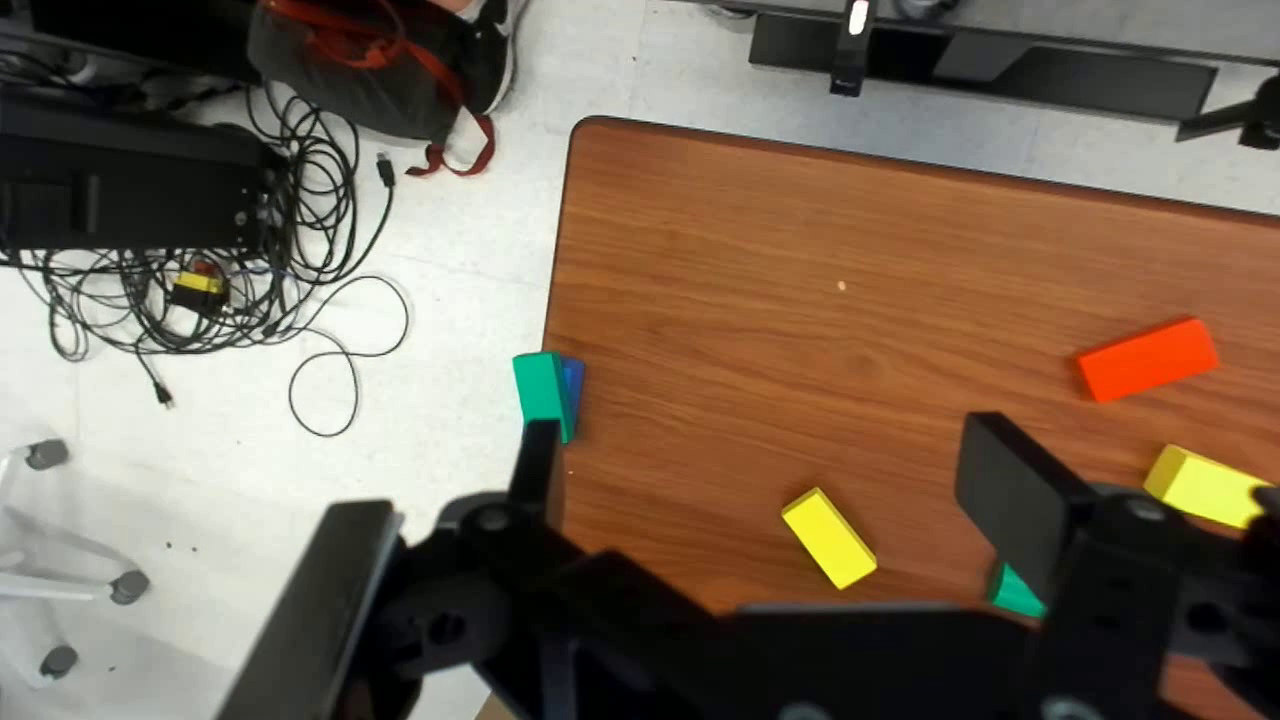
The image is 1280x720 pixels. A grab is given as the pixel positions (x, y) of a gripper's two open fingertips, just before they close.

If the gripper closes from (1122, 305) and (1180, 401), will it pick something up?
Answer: Yes

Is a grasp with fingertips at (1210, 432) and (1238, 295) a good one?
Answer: No

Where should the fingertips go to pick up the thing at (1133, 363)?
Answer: [[1123, 317], [1155, 398]]

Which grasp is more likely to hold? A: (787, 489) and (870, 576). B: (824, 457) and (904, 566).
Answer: A

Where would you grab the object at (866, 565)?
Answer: [[799, 552], [862, 510]]

